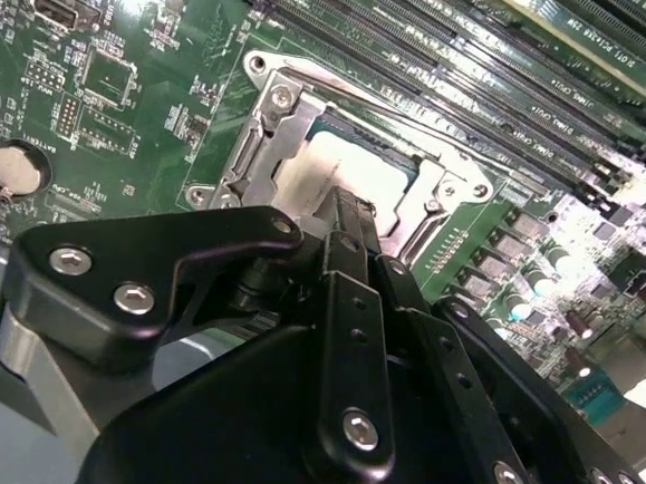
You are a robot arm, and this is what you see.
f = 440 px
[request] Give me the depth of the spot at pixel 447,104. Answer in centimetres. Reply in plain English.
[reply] That's 15.5 cm.
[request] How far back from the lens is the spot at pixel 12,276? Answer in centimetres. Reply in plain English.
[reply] 6.7 cm or so.
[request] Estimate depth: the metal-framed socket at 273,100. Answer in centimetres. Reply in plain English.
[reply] Looks like 15.3 cm.
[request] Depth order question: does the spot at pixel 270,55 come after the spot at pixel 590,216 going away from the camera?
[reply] Nope
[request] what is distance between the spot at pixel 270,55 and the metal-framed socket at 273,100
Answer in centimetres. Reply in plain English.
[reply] That's roughly 1.5 cm.
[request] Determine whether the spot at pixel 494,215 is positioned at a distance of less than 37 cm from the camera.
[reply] Yep
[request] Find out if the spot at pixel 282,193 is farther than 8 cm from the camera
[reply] Yep
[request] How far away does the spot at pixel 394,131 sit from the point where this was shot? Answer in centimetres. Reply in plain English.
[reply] That's 15.8 cm.
